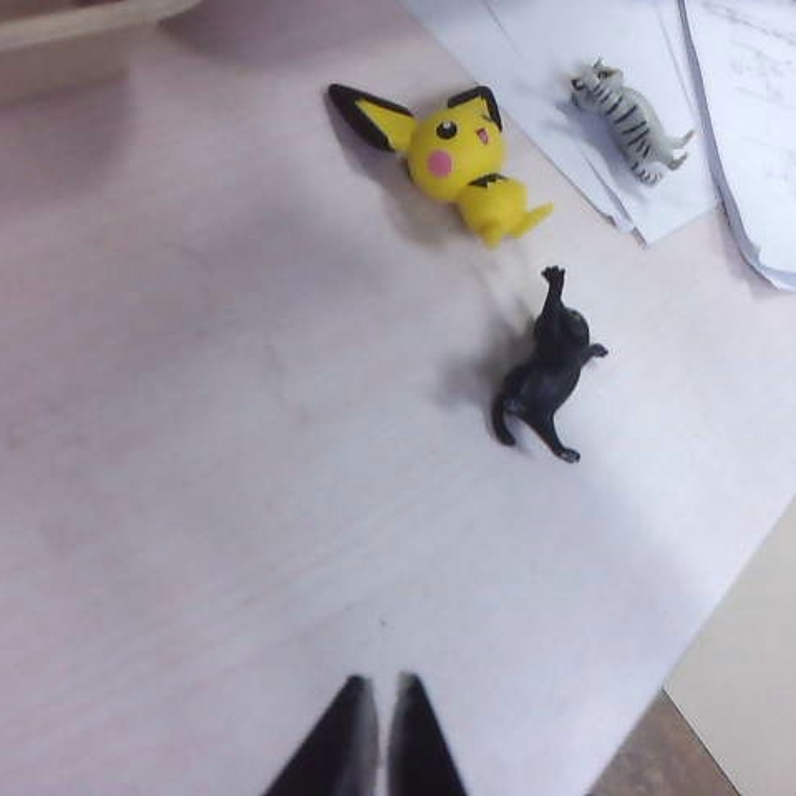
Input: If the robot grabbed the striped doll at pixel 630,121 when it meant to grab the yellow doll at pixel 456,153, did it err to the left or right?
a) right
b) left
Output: a)
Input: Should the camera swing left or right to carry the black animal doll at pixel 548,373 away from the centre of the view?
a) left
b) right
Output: a)
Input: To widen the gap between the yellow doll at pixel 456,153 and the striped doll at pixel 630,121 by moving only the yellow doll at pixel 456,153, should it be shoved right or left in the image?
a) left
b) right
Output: a)
